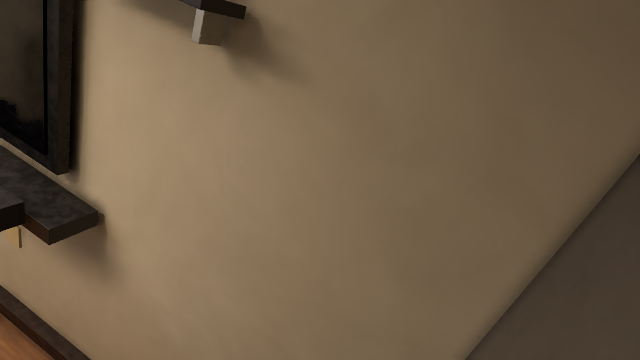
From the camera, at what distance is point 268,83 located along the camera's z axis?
2.801 feet

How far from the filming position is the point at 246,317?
1.138 meters

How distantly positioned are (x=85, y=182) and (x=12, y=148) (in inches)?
17.08

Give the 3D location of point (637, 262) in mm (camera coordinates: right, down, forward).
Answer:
(459, 119, 484)

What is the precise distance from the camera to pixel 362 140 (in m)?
0.801

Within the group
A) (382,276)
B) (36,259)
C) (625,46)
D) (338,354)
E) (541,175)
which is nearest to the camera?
(625,46)

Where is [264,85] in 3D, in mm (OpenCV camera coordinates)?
(-143, -243, 860)

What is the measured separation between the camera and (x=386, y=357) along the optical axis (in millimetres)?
959

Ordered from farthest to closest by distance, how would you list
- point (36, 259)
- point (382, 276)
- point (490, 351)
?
point (36, 259) → point (382, 276) → point (490, 351)

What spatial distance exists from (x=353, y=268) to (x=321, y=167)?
29.2cm

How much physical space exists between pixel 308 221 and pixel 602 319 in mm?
631

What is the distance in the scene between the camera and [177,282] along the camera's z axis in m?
1.227

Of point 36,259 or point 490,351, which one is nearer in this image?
point 490,351

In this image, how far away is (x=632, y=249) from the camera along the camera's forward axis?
506 mm

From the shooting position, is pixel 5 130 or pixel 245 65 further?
pixel 5 130

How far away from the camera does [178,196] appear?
1.097 meters

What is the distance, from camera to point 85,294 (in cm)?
150.4

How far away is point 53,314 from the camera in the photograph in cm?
168.1

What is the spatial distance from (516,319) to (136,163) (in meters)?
1.174

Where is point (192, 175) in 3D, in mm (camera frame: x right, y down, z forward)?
(-398, -14, 1046)

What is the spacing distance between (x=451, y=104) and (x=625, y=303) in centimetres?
43.4

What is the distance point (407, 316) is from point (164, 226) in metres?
0.846

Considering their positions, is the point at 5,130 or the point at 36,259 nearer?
the point at 5,130
